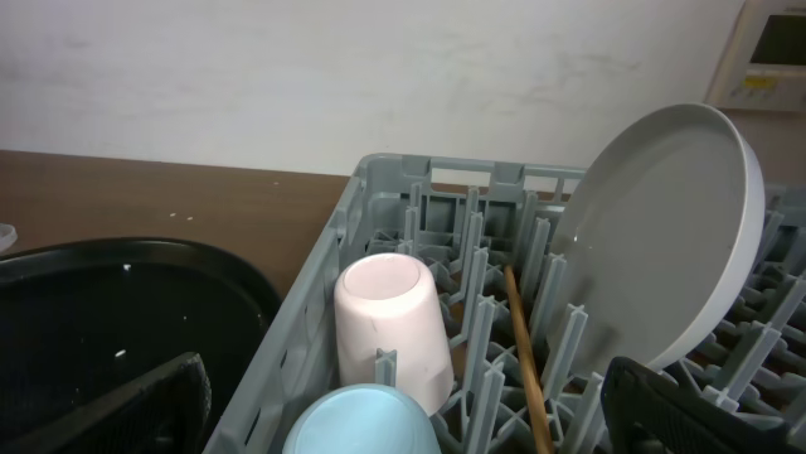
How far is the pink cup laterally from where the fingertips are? 0.2 inches to the left
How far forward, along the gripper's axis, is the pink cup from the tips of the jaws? ~4.1 inches
